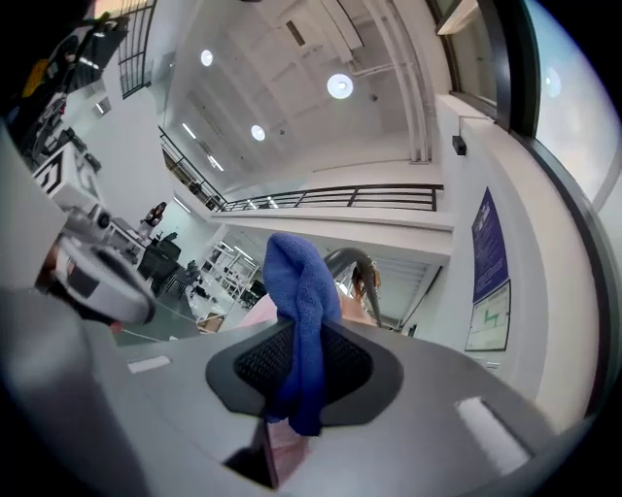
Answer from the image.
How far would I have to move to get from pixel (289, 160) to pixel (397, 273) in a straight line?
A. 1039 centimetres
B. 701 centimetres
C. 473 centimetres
C

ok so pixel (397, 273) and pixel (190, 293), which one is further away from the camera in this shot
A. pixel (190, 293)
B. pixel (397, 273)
A

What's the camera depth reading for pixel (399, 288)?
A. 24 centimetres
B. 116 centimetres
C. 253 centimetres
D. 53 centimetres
C

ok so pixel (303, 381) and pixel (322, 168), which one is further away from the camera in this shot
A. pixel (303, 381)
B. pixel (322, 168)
B

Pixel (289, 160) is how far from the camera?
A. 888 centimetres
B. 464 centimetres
B

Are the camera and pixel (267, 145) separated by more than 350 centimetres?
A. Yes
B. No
A

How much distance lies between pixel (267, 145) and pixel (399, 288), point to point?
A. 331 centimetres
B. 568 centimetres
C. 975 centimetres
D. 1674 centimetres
B

